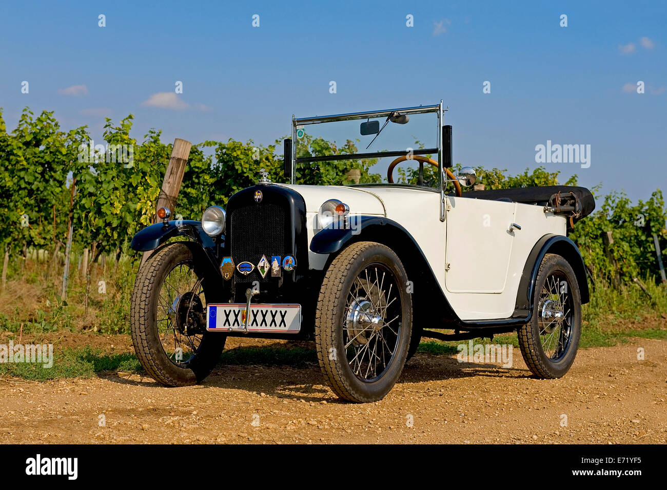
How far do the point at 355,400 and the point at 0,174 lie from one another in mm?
7771

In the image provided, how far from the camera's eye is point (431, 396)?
522cm

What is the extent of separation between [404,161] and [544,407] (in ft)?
8.02

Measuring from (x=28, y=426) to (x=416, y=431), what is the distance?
2289mm

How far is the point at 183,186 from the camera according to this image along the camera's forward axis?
34.1ft

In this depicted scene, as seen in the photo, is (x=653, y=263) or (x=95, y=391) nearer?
(x=95, y=391)

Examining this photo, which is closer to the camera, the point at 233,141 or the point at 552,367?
the point at 552,367

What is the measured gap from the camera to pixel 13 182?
33.3 feet

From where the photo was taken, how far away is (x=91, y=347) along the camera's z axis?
286 inches

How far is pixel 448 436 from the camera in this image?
154 inches

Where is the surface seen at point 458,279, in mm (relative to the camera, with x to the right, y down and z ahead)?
(1059, 292, 5781)

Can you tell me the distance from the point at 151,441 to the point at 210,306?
4.81 ft

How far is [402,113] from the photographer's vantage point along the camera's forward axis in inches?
241

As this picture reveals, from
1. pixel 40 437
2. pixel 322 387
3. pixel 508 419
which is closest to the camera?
pixel 40 437

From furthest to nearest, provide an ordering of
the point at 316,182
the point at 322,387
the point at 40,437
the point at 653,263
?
the point at 653,263 → the point at 316,182 → the point at 322,387 → the point at 40,437

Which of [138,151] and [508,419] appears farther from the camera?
[138,151]

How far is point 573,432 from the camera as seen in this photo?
4.08m

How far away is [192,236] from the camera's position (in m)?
5.46

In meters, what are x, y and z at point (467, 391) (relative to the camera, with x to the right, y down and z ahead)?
(1.07, 1.18, 5.50)

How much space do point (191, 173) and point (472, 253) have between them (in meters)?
5.69

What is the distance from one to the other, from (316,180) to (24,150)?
593cm

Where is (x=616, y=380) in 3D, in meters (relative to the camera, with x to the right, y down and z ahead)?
(2.57, 1.23, 6.22)
